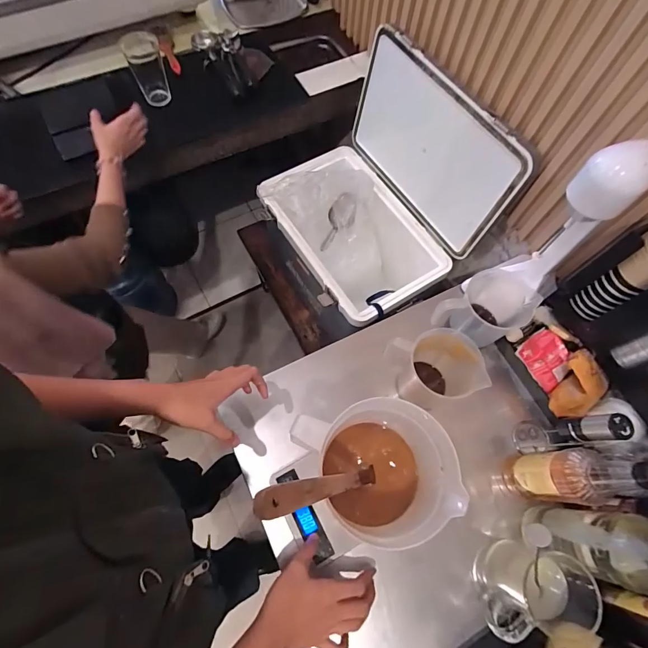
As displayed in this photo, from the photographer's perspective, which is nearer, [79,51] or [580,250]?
[580,250]

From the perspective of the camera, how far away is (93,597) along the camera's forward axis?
0.831ft

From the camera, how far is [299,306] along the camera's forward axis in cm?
122.7

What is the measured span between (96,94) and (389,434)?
0.99 m

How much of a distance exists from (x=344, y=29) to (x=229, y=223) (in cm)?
87.9

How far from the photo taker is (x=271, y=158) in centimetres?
144.0

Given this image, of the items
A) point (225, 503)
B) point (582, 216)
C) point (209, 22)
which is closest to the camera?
point (582, 216)

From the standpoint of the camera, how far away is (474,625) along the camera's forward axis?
0.58 m

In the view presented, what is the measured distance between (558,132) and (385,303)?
0.46 meters

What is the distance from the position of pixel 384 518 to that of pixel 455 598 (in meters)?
0.24

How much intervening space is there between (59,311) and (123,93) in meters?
0.65

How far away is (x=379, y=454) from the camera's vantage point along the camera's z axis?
1.809ft

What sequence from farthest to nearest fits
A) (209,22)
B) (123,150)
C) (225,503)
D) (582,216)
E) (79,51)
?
1. (225,503)
2. (209,22)
3. (79,51)
4. (123,150)
5. (582,216)

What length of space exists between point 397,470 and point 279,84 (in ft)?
3.14

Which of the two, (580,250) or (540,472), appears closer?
(540,472)

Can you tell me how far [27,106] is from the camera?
826 millimetres

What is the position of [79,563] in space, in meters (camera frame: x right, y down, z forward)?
(-0.184, 0.180, 0.279)

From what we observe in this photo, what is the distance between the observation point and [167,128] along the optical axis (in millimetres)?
909

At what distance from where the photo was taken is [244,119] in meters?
0.91

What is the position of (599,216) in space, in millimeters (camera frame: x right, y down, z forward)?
(387, -151, 521)

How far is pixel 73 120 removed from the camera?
82.3 centimetres

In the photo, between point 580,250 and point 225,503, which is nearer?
point 580,250

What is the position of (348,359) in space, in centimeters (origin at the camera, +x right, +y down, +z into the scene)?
(4.9, 7.0, 73.0)
